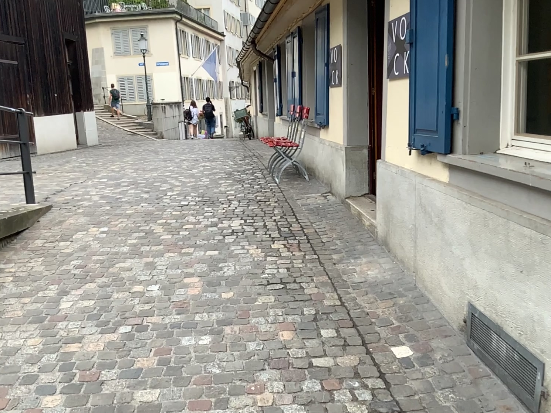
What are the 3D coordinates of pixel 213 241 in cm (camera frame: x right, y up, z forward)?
(-51, -29, 483)

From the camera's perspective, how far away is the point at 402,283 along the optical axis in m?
3.70

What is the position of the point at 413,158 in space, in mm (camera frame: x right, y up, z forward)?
(813, 283, 3497)

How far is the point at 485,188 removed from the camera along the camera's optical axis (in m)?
2.64

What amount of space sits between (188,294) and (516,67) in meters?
2.27

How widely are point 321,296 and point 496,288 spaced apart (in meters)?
1.28

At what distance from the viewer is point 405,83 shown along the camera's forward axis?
12.0 ft

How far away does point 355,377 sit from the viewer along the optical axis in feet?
8.87

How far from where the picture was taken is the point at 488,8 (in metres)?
2.87

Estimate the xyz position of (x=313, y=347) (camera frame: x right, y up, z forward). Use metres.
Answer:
(0.19, -0.71, 2.99)

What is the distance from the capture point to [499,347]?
2.52m

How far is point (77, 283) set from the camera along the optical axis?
394 cm

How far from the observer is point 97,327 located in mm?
3276

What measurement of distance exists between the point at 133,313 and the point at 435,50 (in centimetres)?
224

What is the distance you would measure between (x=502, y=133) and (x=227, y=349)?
177cm

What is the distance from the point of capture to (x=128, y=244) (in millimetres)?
4794

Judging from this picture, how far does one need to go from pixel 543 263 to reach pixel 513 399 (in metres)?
0.63
